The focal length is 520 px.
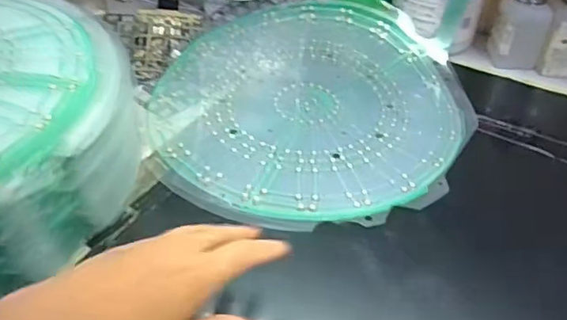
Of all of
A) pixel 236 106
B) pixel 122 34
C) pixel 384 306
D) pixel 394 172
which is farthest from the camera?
pixel 122 34

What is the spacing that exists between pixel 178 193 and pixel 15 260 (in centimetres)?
14.6

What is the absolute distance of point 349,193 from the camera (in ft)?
1.578

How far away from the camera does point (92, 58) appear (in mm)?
456

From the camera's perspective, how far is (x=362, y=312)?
392mm

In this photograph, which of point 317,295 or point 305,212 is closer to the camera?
point 317,295

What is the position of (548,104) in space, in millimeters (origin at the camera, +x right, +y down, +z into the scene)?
(328, -69, 631)

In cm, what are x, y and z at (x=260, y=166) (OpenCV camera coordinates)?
(-2.2, 0.7, 50.6)

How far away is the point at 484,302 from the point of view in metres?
0.387

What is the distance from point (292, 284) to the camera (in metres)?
0.409

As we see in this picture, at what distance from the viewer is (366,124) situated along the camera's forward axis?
560mm

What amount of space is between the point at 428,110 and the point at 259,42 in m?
0.228

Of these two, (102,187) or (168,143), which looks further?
(168,143)

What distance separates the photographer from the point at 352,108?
1.912ft

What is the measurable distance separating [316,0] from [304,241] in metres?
0.383

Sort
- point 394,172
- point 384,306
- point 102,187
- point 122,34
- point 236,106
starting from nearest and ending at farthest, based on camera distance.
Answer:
point 384,306
point 102,187
point 394,172
point 236,106
point 122,34

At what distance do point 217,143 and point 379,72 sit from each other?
22.6 centimetres

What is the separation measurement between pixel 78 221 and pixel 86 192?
0.99 inches

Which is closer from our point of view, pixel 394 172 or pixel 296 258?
pixel 296 258

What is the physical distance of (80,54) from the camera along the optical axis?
0.458m

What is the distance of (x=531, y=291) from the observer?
15.39 inches

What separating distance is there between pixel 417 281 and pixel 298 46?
357 mm

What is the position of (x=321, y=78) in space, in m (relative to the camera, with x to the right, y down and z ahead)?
(0.046, -0.097, 0.619)
